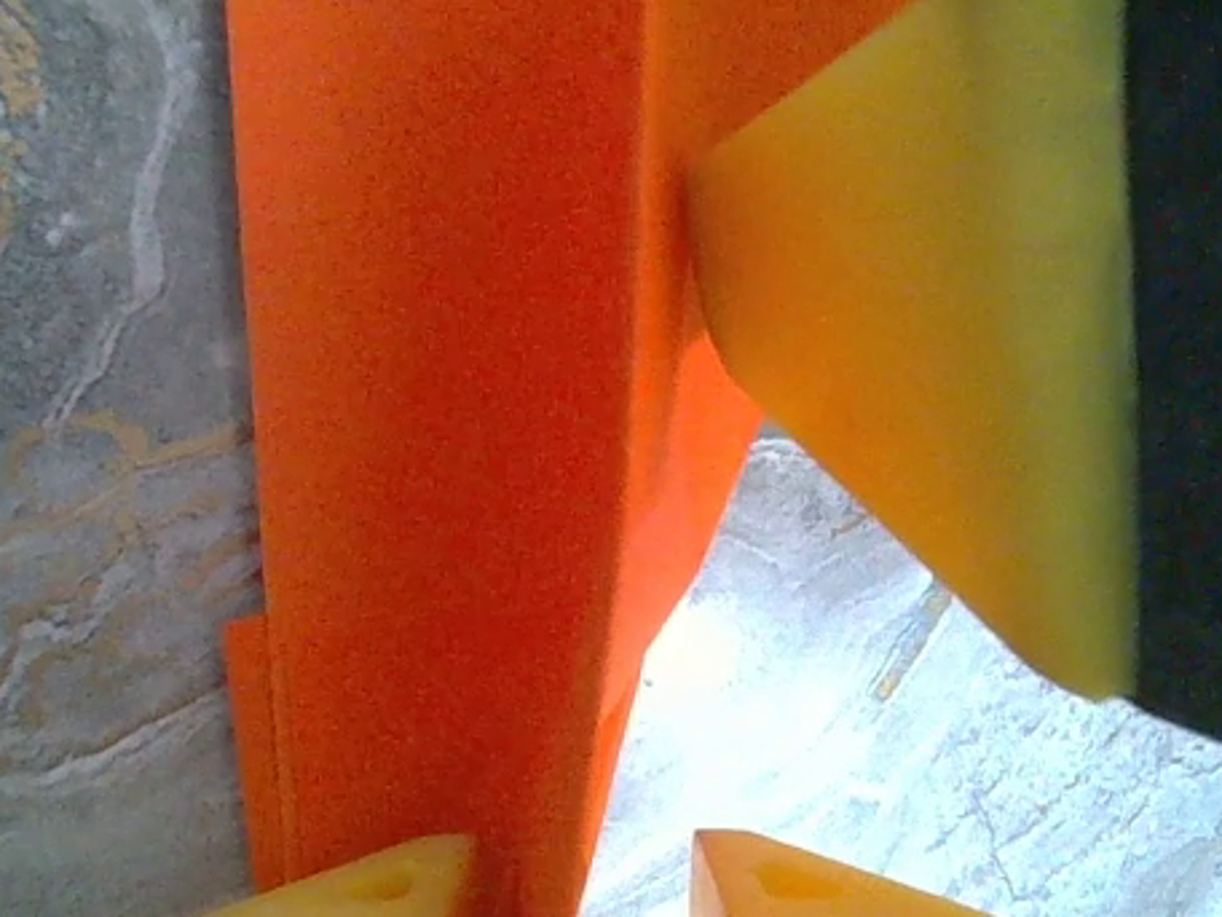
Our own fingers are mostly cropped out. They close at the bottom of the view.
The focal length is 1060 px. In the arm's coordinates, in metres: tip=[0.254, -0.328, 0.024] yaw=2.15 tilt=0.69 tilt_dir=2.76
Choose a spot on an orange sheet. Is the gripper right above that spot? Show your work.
Orange sheet: pixel (491, 44)
Spot straight below the gripper: (582, 890)
Error right in the image ≈ -0.007 m
Error up in the image ≈ 0.071 m
Image right, in the arm's axes = (cos(yaw), sin(yaw)) = (cos(2.15), sin(2.15)) = (-0.547, 0.837)
Image up, in the arm's axes = (-sin(yaw), cos(yaw)) = (-0.837, -0.547)
Move = error right × image right + error up × image up = -0.007 × (-0.547, 0.837) + 0.071 × (-0.837, -0.547) = (-0.056, -0.045) m
Target = tip + move = (0.254, -0.328) + (-0.056, -0.045) = (0.198, -0.373) m
Distance to move = √((-0.056)² + (-0.045)²) = 0.072 m
Lined up (within 0.02 m)? 0.072 ≥ 0.02, so no
